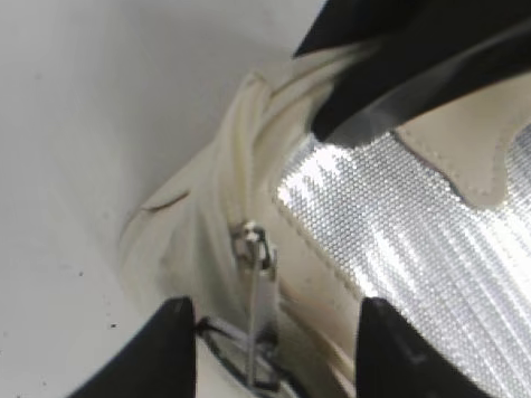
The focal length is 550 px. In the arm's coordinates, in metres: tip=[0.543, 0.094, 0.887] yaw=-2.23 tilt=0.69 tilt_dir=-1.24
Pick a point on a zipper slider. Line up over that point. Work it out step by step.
Zipper slider: at (259, 255)
Going straight down, the gripper lands at: (275, 348)
Gap right in the image ~ -0.006 m
Gap up in the image ~ 0.019 m
Image right, in the arm's axes = (cos(yaw), sin(yaw)) = (cos(-2.23), sin(-2.23)) = (-0.612, -0.790)
Image up, in the arm's axes = (-sin(yaw), cos(yaw)) = (0.790, -0.612)
Move = gap right * image right + gap up * image up = -0.006 * (-0.612, -0.790) + 0.019 * (0.790, -0.612) = (0.019, -0.007) m
Target = tip + move = (0.543, 0.094) + (0.019, -0.007) = (0.562, 0.087) m
Distance to move = sqrt(0.019**2 + (-0.007)**2) = 0.02025 m
Lined up before moving (within 0.02 m)? 0.02025 >= 0.02, so no
